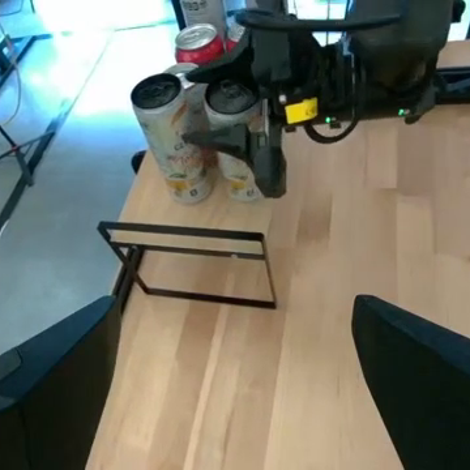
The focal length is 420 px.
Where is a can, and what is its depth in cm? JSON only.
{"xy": [199, 45], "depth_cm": 52.2}
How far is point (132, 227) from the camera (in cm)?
49.5
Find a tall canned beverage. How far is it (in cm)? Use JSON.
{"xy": [158, 95], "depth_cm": 42.6}
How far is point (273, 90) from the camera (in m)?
0.35
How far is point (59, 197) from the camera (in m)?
2.08
